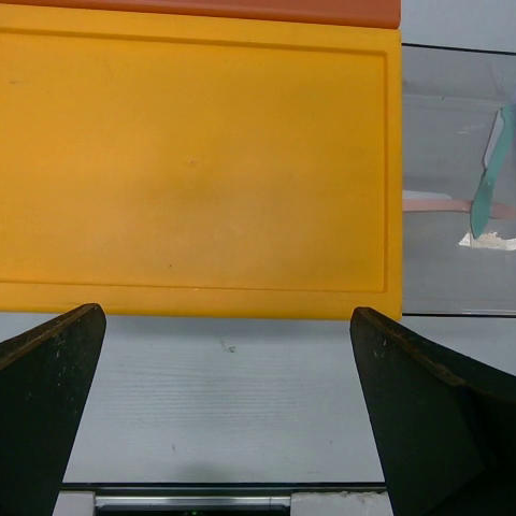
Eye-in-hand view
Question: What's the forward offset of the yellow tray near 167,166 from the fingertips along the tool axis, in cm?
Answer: 9.9 centimeters

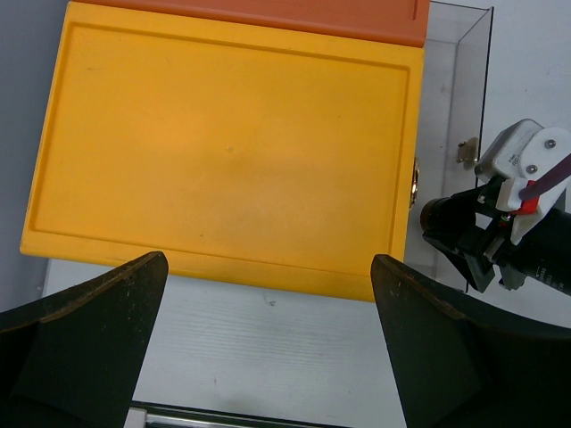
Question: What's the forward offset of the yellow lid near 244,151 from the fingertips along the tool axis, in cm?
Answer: 8.8 centimeters

